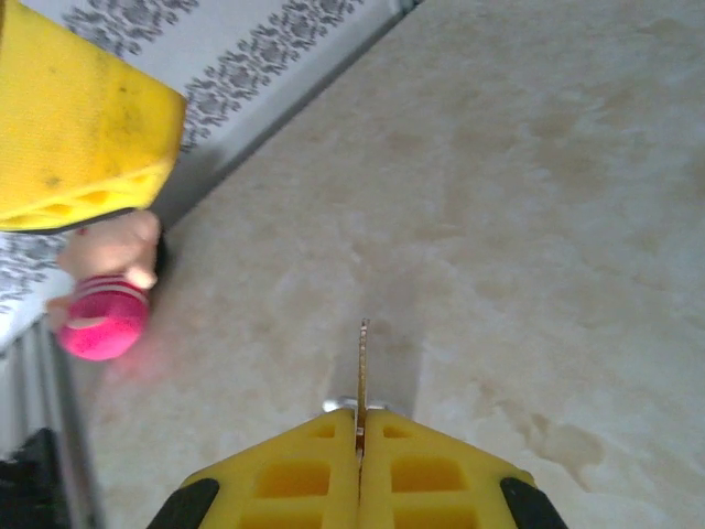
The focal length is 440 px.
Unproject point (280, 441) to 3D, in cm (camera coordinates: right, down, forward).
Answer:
(-1.3, 3.0, 7.6)

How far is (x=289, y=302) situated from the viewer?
401 millimetres

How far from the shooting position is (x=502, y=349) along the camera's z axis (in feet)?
0.943

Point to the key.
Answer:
(362, 365)

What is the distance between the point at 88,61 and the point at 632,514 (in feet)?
0.926

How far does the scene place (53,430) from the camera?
0.439 metres

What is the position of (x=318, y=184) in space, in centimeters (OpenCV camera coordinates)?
(-3.8, -9.6, 49.3)

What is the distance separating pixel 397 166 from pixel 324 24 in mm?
348

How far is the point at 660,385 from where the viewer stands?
0.237 meters

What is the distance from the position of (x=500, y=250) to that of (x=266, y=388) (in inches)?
8.56

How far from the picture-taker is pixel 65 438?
0.425m

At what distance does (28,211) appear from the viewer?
0.101 meters

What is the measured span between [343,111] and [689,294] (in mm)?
436

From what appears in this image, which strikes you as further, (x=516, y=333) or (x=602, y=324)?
(x=516, y=333)

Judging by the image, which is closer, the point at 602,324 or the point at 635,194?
the point at 602,324

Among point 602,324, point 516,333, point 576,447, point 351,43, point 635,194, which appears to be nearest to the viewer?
point 576,447

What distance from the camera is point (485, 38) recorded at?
52.3 cm

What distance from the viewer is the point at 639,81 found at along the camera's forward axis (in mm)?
373
